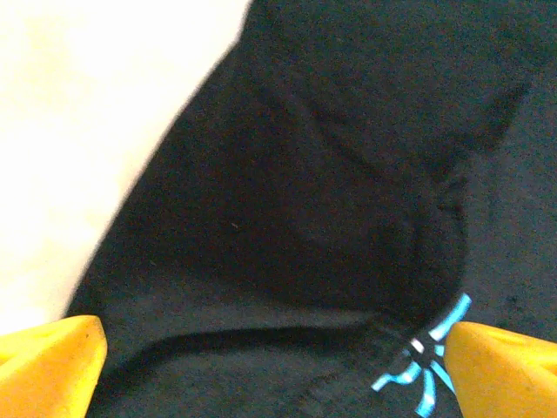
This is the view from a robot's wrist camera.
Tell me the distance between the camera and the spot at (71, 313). 0.107 meters
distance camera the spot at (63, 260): 0.105 meters
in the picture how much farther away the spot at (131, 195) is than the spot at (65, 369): 0.030 meters
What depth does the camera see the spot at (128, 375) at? 0.111 meters
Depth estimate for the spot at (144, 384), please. 0.112 meters
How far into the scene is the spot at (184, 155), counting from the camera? 0.111 meters
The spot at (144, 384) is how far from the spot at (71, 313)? 0.033 meters
